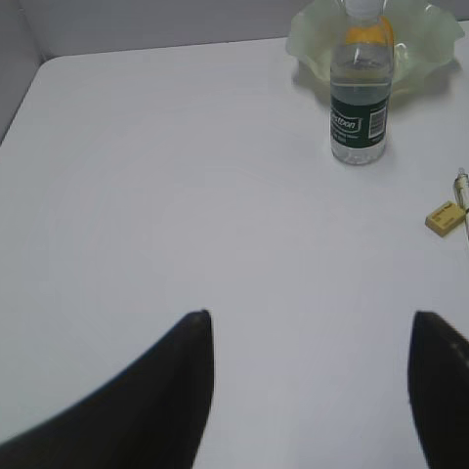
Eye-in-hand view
[request] Suppose the bottle near (x=361, y=77) stays put and the eraser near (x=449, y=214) gets nudged away from it. Seen from the camera, does the eraser slide right or left? Answer in JSON.
[reply] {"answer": "right"}
[request] In OpenGL-style texture coordinates with v = 0 at the bottom of the image, which has the smaller v, the eraser or the bottle near (x=361, y=77)? Answer in JSON.
[reply] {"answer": "the eraser"}
[request] Exchanging the bottle near (x=361, y=77) with the eraser, does the bottle near (x=361, y=77) travel toward the image's right or left side? Answer in JSON.
[reply] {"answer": "right"}
[request] Reading the photo row by row from the bottom, which of the bottle near (x=361, y=77) or the eraser would you reach first? Answer in JSON.
[reply] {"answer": "the eraser"}
